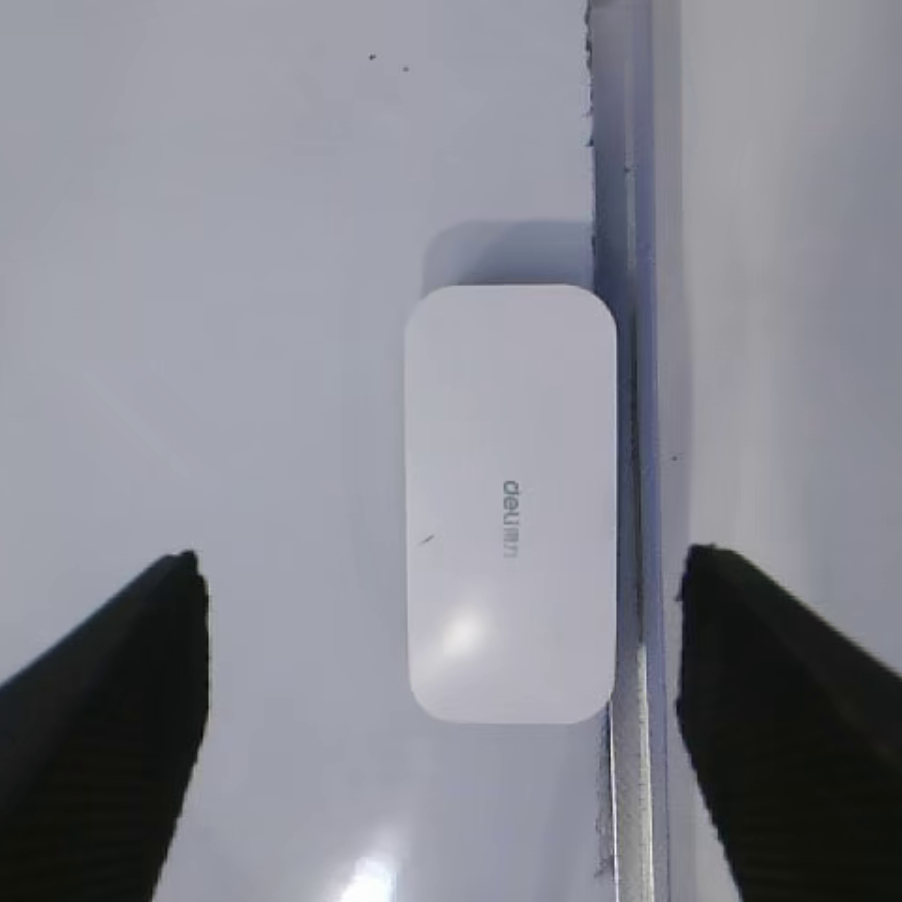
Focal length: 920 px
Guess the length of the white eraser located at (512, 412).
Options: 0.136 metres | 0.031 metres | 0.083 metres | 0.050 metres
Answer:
0.136 metres
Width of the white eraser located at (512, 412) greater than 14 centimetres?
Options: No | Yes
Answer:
No
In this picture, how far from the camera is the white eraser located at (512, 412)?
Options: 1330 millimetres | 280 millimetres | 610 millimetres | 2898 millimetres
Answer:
280 millimetres
